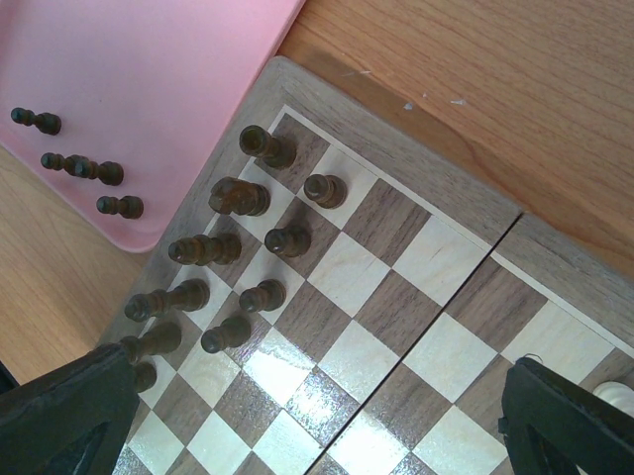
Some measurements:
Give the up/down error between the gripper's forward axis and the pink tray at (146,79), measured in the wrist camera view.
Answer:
Target offset 0.055 metres up.
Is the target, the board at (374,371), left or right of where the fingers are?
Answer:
Should be right.
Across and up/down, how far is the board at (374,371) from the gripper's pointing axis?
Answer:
Shift 0.025 metres right and 0.064 metres down.
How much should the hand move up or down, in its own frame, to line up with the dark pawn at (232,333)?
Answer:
Move the gripper 0.054 metres down.
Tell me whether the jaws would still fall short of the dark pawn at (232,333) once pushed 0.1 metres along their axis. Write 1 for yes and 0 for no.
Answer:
0
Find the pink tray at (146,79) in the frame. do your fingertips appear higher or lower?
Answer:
The fingertips are lower in the frame.
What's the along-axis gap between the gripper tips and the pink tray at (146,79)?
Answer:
About 0.199 metres.
